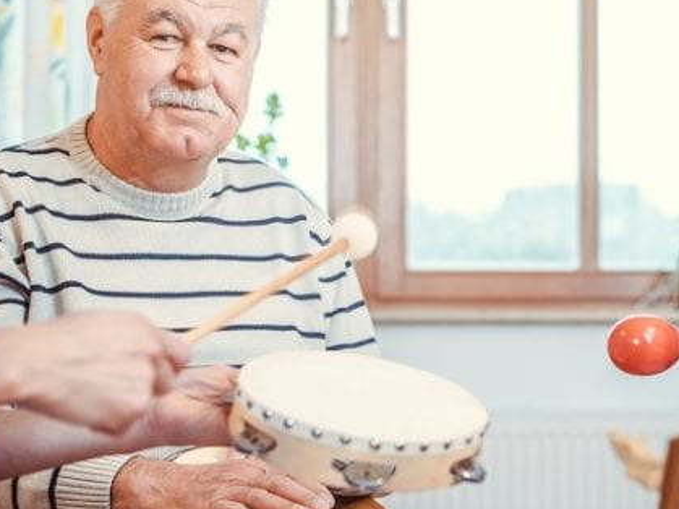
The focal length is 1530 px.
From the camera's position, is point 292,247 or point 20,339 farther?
point 292,247

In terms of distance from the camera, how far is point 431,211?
4.06 meters

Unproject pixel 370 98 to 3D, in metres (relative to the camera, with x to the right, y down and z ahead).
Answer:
(0.08, -0.41, 4.02)

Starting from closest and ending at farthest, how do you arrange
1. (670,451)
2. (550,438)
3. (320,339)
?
(670,451), (320,339), (550,438)

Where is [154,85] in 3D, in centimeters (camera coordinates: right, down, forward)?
(-25, -23, 214)

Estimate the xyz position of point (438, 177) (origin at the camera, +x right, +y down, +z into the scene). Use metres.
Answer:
(0.26, -0.20, 4.06)

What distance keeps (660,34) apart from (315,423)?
2.90m

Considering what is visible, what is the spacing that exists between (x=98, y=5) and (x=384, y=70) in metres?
1.83

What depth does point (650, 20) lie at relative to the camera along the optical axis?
4.06m

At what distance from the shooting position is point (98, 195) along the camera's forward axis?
7.08 ft

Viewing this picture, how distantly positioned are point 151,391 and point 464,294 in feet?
9.41

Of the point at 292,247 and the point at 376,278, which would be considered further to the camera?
the point at 376,278

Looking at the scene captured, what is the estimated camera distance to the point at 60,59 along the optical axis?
146 inches

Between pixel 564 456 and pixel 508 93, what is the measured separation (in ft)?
3.29

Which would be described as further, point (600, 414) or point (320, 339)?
point (600, 414)

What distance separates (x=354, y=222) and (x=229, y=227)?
18.1 inches

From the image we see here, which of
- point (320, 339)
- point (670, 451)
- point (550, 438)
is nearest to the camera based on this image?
point (670, 451)

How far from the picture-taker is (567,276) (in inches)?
158

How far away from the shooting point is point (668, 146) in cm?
405

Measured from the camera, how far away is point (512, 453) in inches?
145

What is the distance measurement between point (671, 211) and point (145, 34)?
2.19m

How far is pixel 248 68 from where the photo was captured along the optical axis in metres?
2.24

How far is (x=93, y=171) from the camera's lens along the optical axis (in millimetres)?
2179
